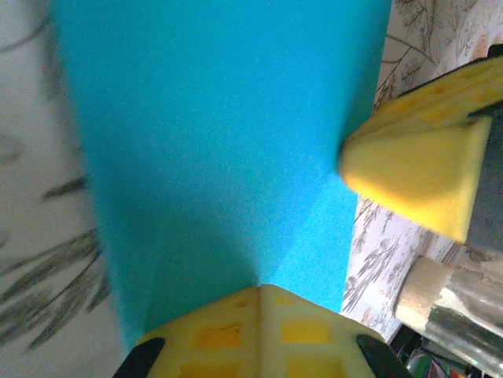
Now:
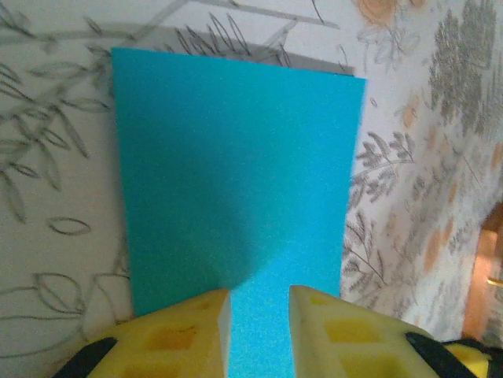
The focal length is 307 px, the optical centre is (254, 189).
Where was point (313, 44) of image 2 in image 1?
out of view
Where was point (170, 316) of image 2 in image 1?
on the gripper
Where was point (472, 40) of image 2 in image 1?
out of view
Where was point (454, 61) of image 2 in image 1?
out of view
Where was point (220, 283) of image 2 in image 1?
moved
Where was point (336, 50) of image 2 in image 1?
out of view
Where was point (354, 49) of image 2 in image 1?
out of view
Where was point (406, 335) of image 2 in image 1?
on the gripper
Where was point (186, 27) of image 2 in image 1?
out of view
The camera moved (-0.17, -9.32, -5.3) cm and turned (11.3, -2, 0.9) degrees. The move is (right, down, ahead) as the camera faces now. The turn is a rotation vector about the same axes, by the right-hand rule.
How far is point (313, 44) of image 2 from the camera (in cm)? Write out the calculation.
Match in image 1: out of view, so can't triangulate
Depth ≈ 10.3 cm
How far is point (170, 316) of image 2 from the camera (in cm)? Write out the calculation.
Match in image 1: it moves with the camera, so can't triangulate
Depth ≈ 7.3 cm
